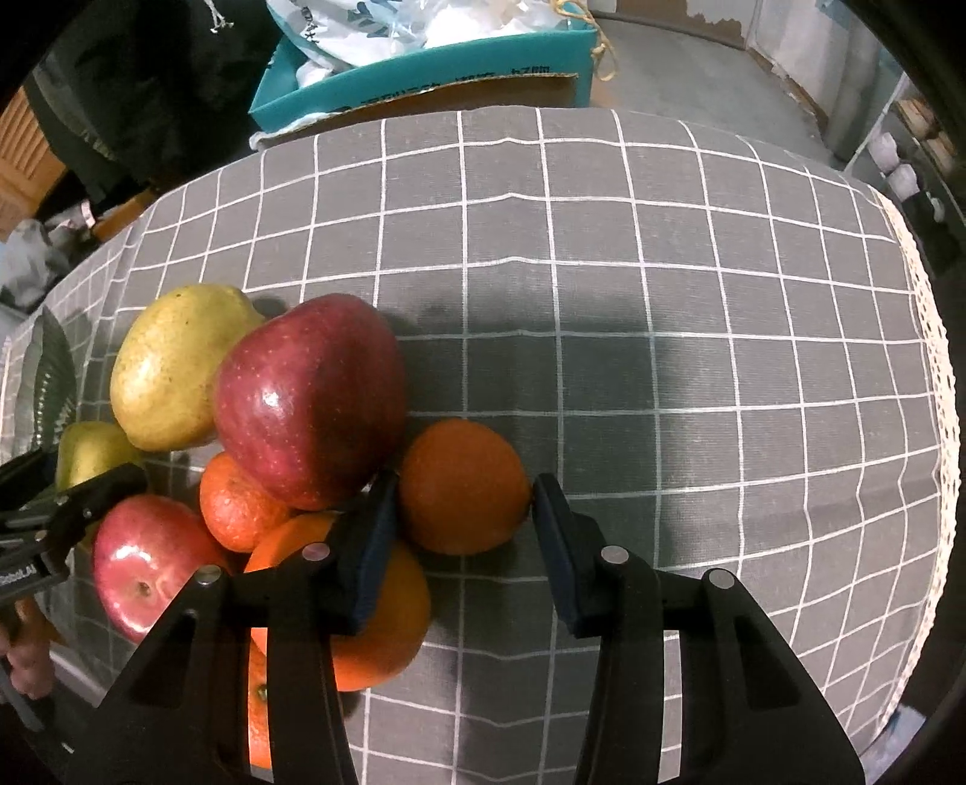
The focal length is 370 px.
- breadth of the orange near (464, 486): 3.9 cm
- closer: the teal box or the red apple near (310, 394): The red apple
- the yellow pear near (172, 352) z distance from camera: 10.3 cm
